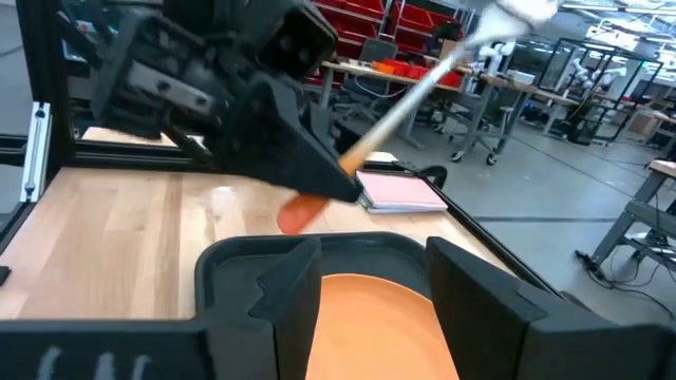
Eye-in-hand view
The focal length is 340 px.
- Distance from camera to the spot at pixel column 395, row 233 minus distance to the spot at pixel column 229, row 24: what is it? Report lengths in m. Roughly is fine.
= 0.34
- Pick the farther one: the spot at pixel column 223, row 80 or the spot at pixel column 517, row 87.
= spot at pixel column 517, row 87
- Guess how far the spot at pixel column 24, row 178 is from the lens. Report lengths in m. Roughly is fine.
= 0.48
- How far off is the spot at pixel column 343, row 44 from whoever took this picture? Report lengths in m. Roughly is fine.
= 4.35
